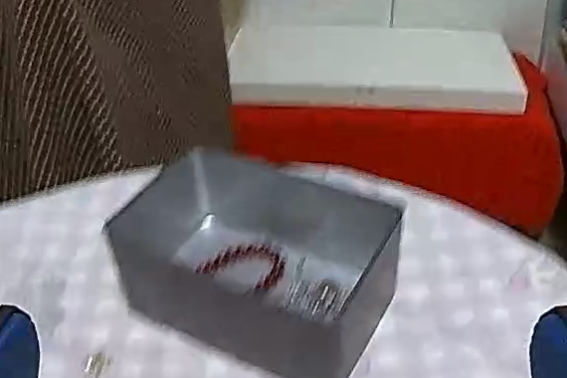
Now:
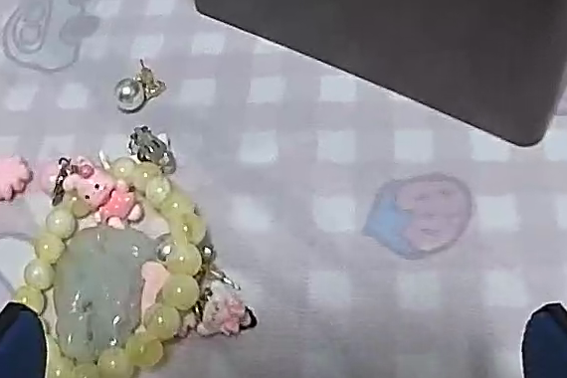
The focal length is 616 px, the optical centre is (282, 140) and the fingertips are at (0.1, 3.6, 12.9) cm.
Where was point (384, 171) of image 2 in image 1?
out of view
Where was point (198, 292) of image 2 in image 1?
out of view
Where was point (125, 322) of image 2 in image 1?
out of view
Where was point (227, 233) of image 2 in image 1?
out of view
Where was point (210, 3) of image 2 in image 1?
[138, 307]
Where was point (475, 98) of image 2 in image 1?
[294, 376]
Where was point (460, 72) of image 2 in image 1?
[283, 363]
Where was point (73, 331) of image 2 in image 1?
out of view
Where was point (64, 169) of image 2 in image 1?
out of view
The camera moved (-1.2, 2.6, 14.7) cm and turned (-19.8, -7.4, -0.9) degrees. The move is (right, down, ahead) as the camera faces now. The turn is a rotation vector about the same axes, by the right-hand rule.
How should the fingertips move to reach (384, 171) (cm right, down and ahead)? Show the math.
In image 1: out of view, so can't triangulate
Estimated depth: about 18.7 cm
Right of the camera = (x - centre x) * depth / focal length = (384 - 282) * 18.7 / 616 = 3.1 cm
Down from the camera = (y - centre y) * depth / focal length = (171 - 140) * 18.7 / 616 = 0.9 cm
Offset = (right, down, depth) - fingertips = (3.1, 0.9, 18.7) - (0.1, 3.6, 12.9) = (3.0, -2.7, 5.8) cm
If I closed now, would that point be between the fingertips? no
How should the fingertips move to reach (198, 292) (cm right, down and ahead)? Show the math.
In image 1: out of view, so can't triangulate
Estimated depth: about 15.9 cm
Right of the camera = (x - centre x) * depth / focal length = (198 - 282) * 15.9 / 616 = -2.2 cm
Down from the camera = (y - centre y) * depth / focal length = (292 - 140) * 15.9 / 616 = 3.9 cm
Offset = (right, down, depth) - fingertips = (-2.2, 3.9, 15.9) - (0.1, 3.6, 12.9) = (-2.3, 0.3, 3.0) cm
If I closed now, would that point be between the fingertips? no
